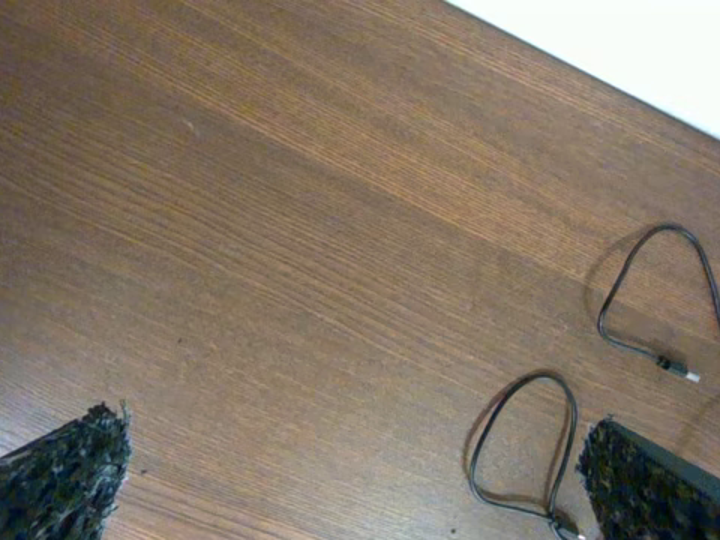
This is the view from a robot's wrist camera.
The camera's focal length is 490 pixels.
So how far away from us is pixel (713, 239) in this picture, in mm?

375 millimetres

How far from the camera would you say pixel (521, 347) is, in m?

0.358 metres

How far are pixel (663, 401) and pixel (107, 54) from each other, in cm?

48.0 centimetres

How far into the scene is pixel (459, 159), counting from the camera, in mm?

359 millimetres

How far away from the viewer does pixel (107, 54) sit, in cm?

33.9 centimetres

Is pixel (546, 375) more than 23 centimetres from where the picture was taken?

yes

